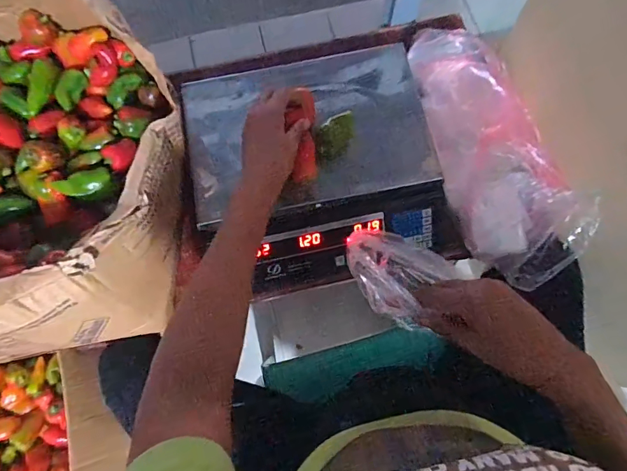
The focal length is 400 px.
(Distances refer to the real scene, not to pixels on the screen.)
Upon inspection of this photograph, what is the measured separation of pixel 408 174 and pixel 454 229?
0.13m

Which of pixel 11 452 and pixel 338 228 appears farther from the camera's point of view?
pixel 11 452

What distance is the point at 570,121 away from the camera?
57.1 centimetres

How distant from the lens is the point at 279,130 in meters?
0.47

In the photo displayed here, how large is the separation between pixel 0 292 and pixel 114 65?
0.35 metres

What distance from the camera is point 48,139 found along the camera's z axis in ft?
1.77

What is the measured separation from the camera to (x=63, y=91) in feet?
1.83

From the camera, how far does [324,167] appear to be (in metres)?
0.55

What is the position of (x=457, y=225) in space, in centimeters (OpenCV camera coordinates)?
(21.5, -1.5, 60.7)

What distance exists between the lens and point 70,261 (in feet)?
1.26

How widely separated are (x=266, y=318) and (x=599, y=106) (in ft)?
2.58

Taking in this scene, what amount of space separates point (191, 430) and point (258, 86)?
476 mm

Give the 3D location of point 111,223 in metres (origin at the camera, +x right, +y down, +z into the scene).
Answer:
(-0.212, -0.013, 0.417)

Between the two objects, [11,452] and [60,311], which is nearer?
[60,311]

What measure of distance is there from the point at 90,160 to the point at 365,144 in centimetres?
36.5

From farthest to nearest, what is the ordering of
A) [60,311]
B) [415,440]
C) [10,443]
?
[10,443] > [60,311] > [415,440]

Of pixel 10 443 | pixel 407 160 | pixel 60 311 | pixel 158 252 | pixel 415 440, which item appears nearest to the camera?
pixel 415 440

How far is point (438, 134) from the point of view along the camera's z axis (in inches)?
22.90

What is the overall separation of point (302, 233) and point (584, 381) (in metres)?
0.36

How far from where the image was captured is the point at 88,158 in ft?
1.70

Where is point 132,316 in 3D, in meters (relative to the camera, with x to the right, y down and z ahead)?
(-0.230, 0.102, 0.504)

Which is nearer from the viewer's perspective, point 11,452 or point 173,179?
point 173,179

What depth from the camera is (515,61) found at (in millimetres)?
633
